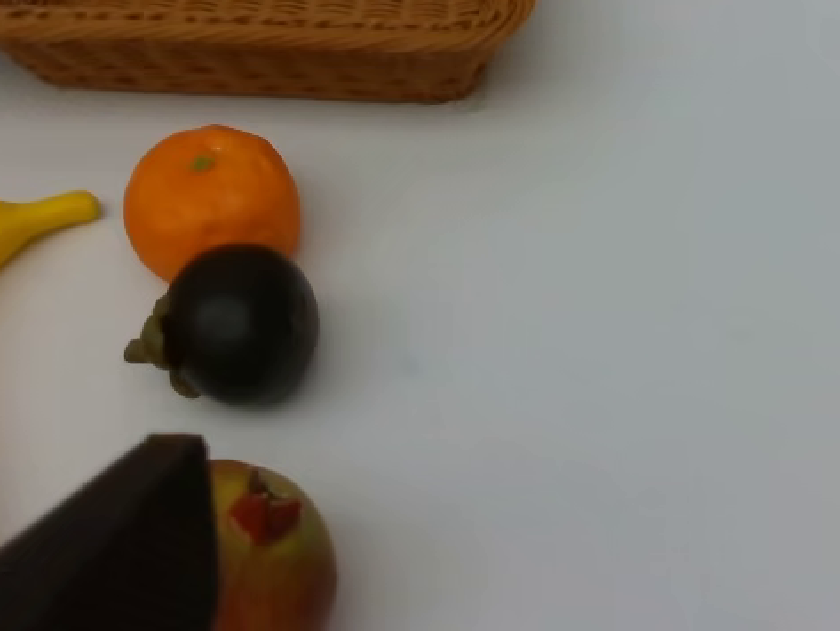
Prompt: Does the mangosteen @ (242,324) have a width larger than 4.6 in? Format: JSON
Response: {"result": false}

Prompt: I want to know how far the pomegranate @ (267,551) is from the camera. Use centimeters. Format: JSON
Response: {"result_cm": 32.0}

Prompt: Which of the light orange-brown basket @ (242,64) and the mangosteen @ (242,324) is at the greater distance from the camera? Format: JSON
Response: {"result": "light orange-brown basket"}

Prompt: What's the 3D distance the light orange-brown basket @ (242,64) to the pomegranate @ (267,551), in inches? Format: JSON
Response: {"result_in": 10.7}

